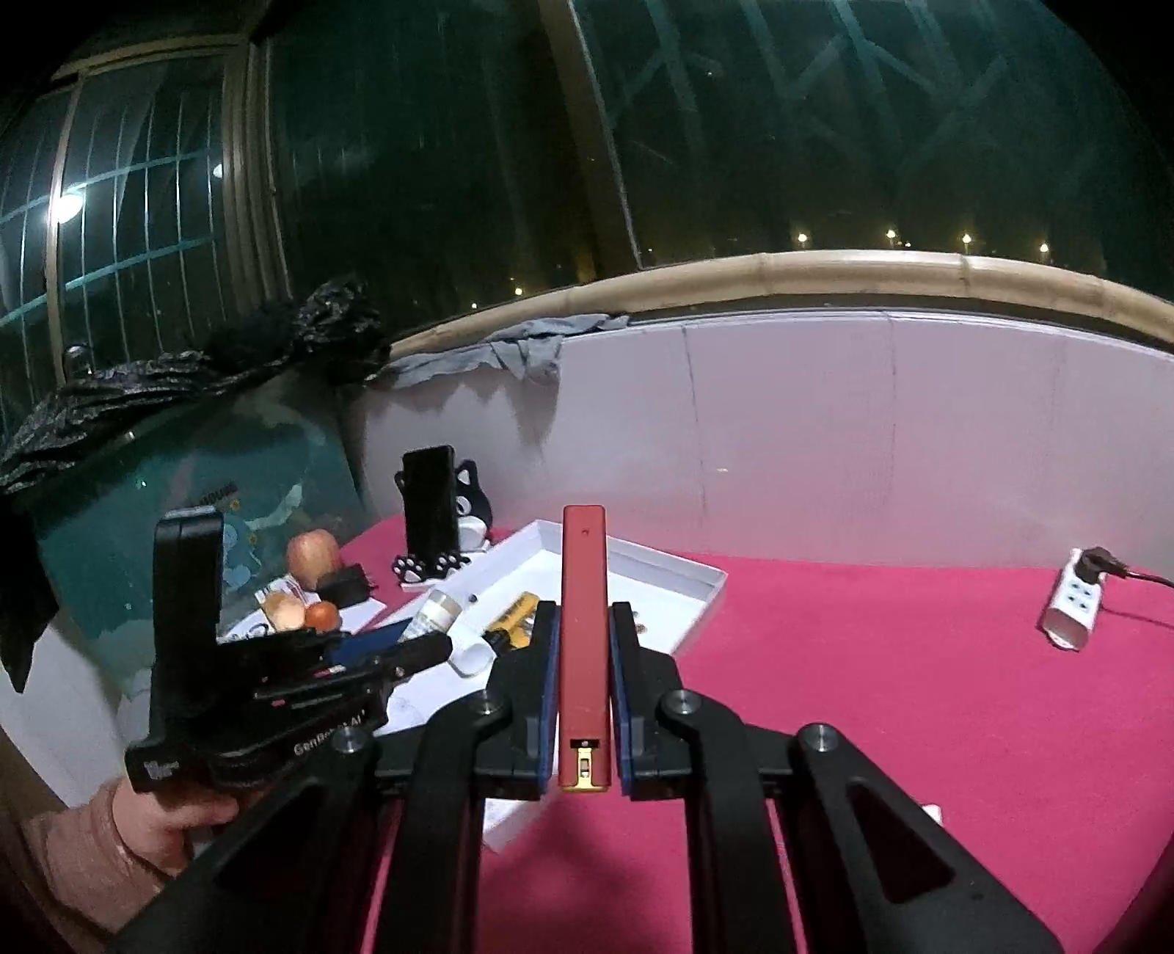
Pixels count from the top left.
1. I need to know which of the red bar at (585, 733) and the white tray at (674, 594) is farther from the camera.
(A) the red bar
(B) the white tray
B
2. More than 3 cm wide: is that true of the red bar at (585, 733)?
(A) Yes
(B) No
B
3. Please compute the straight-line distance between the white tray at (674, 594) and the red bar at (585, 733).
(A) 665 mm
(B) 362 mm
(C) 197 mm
B
